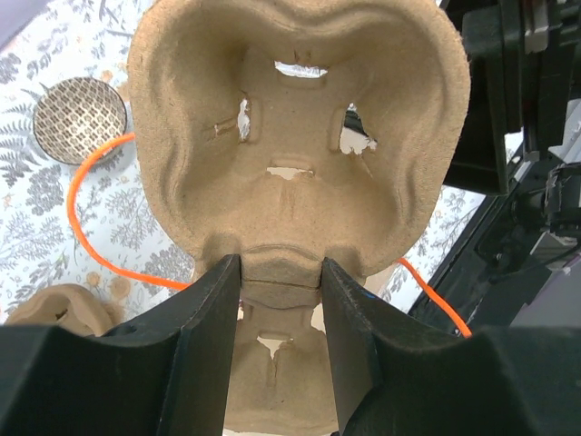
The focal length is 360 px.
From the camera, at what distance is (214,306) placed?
94mm

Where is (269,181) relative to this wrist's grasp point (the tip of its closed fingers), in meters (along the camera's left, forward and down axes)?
(0.005, 0.017, -0.037)

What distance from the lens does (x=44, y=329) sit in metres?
0.033

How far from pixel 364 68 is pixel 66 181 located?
0.497 meters

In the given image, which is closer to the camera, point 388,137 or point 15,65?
point 388,137

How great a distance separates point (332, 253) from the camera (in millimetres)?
144

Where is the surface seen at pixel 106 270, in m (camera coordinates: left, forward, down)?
(0.245, 0.492, 0.068)

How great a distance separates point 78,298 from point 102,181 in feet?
0.562

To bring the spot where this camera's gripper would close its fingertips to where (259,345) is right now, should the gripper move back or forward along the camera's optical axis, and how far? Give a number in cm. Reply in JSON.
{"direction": "forward", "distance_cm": 3.5}

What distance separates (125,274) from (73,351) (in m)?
0.496

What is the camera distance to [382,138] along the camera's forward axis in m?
0.135

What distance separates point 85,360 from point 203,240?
0.340 feet

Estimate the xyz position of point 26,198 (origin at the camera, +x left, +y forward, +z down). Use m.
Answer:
(0.361, 0.495, -0.032)

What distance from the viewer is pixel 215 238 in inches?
5.72

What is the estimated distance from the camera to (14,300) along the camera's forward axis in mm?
480

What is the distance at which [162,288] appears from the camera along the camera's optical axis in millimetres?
493

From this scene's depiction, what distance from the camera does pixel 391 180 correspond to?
0.131 m

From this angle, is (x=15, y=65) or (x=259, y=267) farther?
(x=15, y=65)

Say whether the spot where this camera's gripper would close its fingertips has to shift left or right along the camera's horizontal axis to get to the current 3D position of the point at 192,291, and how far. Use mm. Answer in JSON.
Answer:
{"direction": "left", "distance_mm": 25}

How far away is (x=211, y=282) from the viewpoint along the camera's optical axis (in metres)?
0.108

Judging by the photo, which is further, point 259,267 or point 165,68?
point 259,267

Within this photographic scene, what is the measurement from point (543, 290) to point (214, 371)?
600mm

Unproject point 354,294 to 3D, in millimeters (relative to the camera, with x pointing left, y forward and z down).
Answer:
(-20, 98, 20)

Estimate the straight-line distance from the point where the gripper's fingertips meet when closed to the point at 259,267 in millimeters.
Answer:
11

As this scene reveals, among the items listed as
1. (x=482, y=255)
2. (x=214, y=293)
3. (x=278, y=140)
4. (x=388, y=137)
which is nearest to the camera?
(x=214, y=293)

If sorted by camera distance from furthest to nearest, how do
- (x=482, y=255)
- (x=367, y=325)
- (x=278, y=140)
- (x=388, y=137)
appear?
(x=482, y=255)
(x=278, y=140)
(x=388, y=137)
(x=367, y=325)

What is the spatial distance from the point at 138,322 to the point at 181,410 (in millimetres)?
22
